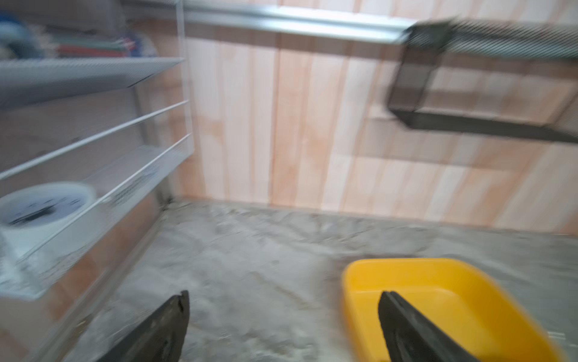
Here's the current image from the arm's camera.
The remaining forward travel before the fingers are even with the shallow yellow plastic tray at [446, 288] is 17 cm.
With respect to the fingers, the shallow yellow plastic tray at [446, 288] is located on the right.
